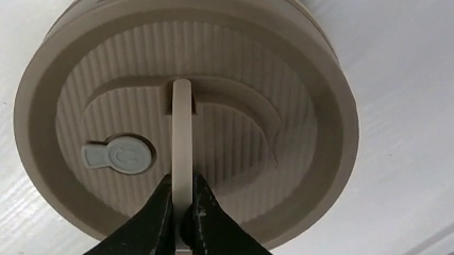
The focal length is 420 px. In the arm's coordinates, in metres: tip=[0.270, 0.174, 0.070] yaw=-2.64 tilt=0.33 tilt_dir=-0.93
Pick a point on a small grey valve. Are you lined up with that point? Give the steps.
Small grey valve: at (120, 154)
Spot straight below the gripper: (190, 101)
Gap right in the picture ≈ -0.021 m
Gap up in the picture ≈ 0.012 m, ignoring height (the point only appears below the landing spot because of the viewpoint)
Picture right, in the arm's axes = (cos(yaw), sin(yaw)) = (cos(-2.64), sin(-2.64)) = (-0.877, -0.481)
Picture up, in the arm's axes = (-sin(yaw), cos(yaw)) = (0.481, -0.877)
Move = gap right · picture right + gap up · picture up = -0.021 · (-0.877, -0.481) + 0.012 · (0.481, -0.877) = (0.024, 0.000) m
Target = tip + move = (0.270, 0.174) + (0.024, 0.000) = (0.294, 0.174) m
Distance to move = √(0.024² + 0.000²) = 0.024 m
Lined up (within 0.02 m)? 0.024 ≥ 0.02, so no
